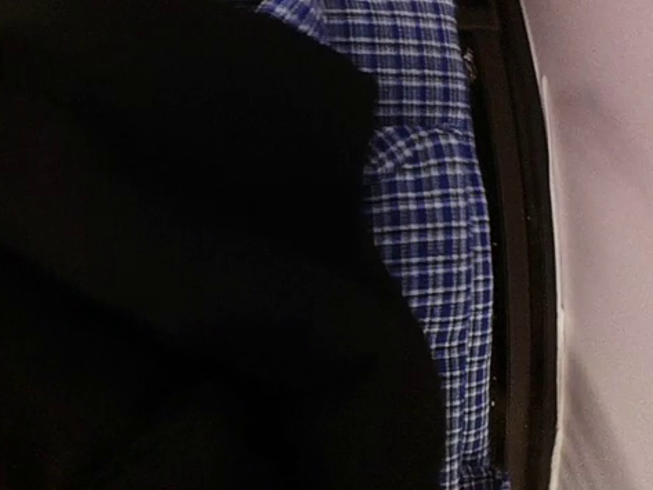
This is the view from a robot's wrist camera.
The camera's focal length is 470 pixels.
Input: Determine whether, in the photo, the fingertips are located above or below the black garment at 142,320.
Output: below
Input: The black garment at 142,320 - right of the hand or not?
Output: no
